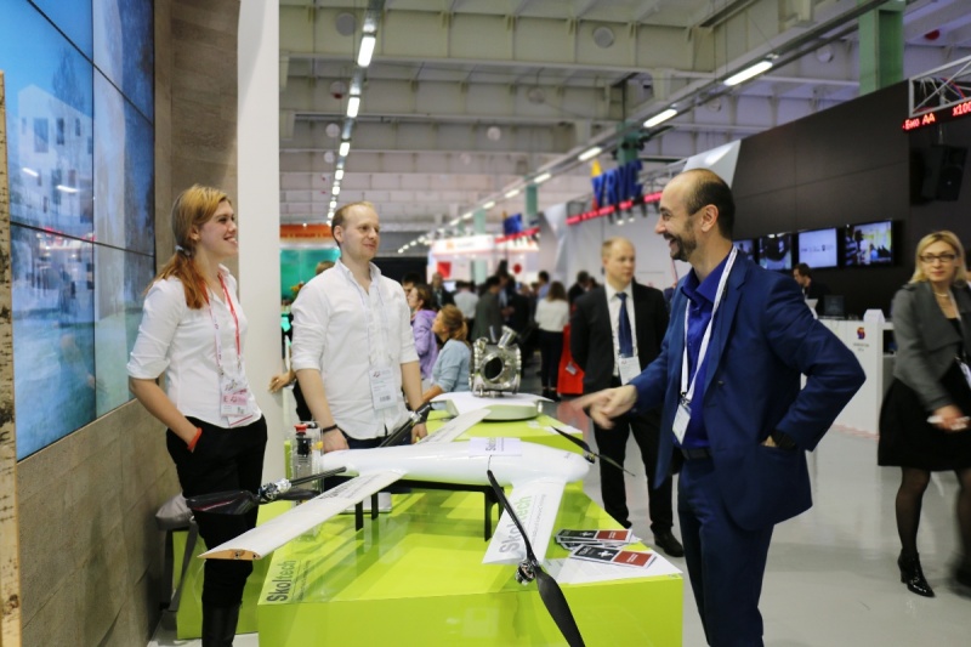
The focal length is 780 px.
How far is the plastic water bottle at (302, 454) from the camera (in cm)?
291.2
